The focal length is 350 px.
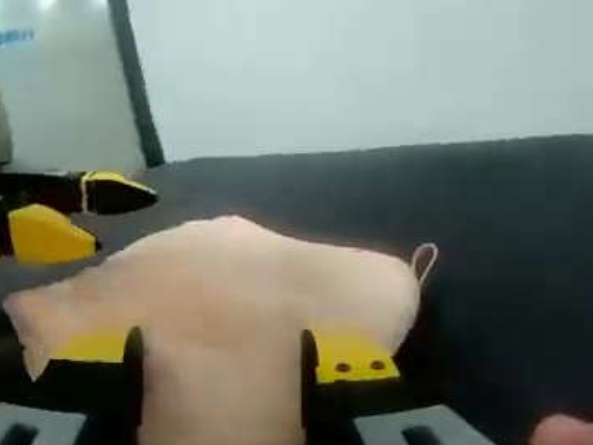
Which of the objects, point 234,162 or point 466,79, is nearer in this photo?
point 466,79

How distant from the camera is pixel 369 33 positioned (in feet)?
1.897

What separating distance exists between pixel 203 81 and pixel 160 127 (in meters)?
0.295

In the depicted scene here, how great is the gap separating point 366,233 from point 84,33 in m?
1.109

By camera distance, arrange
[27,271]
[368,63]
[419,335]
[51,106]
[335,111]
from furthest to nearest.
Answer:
[51,106]
[335,111]
[368,63]
[27,271]
[419,335]

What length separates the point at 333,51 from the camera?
0.637 metres

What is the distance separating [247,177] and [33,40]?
83.3cm

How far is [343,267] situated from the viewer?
0.558 ft

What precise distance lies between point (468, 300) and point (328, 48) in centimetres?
59.8

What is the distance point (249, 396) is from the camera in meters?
0.105

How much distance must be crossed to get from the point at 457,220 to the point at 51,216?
309mm

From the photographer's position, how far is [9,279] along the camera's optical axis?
0.325 metres

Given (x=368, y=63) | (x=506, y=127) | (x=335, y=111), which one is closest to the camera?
(x=506, y=127)

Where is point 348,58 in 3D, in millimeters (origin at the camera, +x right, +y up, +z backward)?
(113, 315, -627)

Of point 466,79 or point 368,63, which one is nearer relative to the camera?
point 466,79

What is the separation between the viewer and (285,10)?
648 mm

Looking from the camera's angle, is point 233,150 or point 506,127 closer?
point 506,127

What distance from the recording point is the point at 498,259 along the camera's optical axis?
22.0cm

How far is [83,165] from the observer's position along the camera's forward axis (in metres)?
0.945

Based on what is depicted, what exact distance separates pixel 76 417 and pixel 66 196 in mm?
198

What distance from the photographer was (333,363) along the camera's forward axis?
0.095 metres

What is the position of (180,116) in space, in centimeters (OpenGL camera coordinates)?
(-35.5, 32.7, -99.5)

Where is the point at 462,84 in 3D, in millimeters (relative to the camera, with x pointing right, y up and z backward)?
(302, 223, -529)
